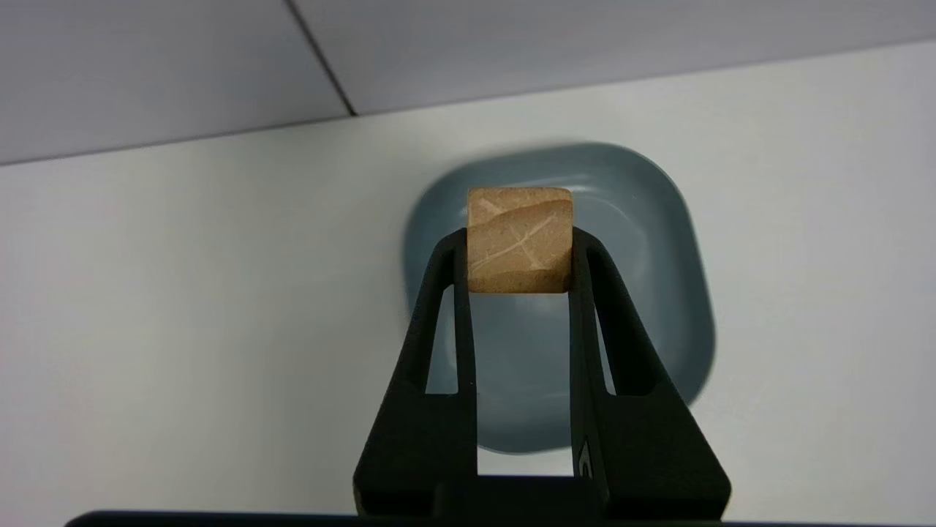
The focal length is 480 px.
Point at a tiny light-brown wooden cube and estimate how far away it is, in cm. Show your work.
Location: (518, 217)
Edges: (519, 187), (519, 293)
Apparent span = 293 - 187 = 106 px
Real span ≈ 2.5 cm
Distance from the camera = focal length · real span / apparent span = 480 · 2.5 / 106 = 11.3 cm
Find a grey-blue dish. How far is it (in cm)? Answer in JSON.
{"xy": [629, 203], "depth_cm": 24.0}
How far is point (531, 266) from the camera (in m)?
0.112
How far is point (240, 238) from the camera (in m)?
0.247
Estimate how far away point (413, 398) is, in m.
0.076
